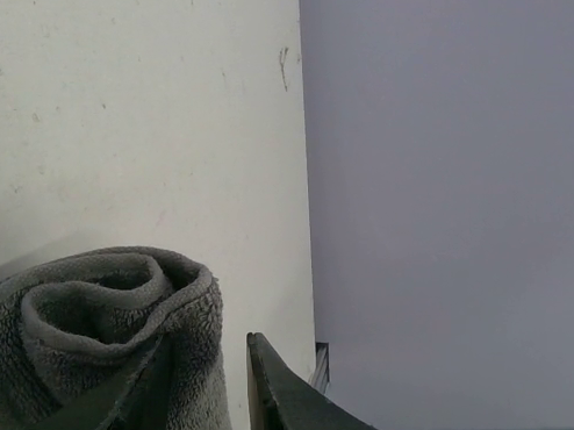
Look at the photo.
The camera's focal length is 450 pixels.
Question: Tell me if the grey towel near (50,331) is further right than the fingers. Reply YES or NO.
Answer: NO

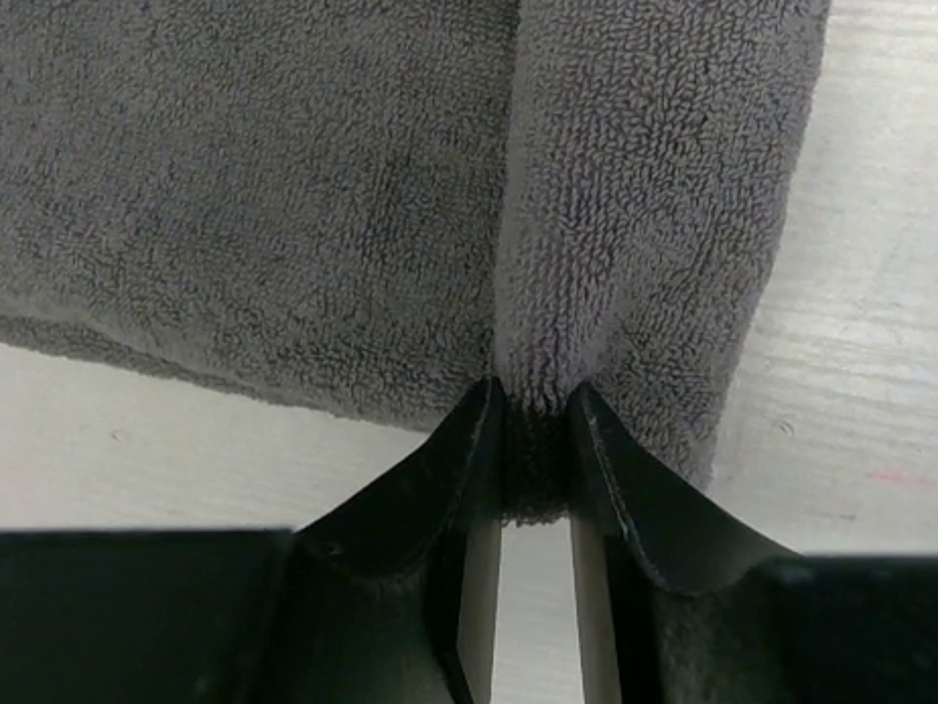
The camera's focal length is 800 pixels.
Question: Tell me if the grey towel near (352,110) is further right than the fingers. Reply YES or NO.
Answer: NO

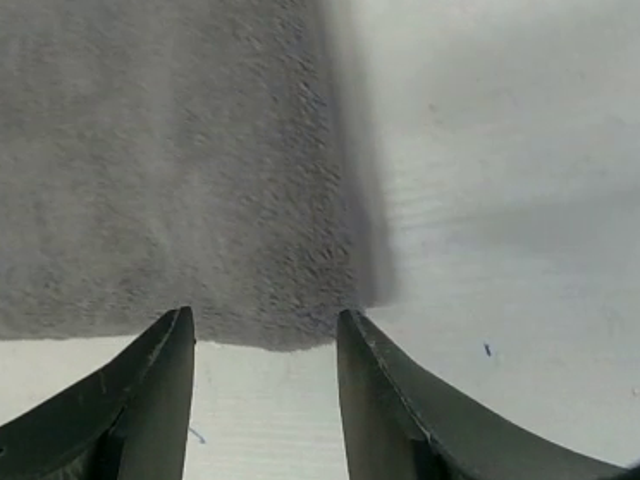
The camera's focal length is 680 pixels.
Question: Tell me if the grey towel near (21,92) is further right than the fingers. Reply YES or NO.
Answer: NO

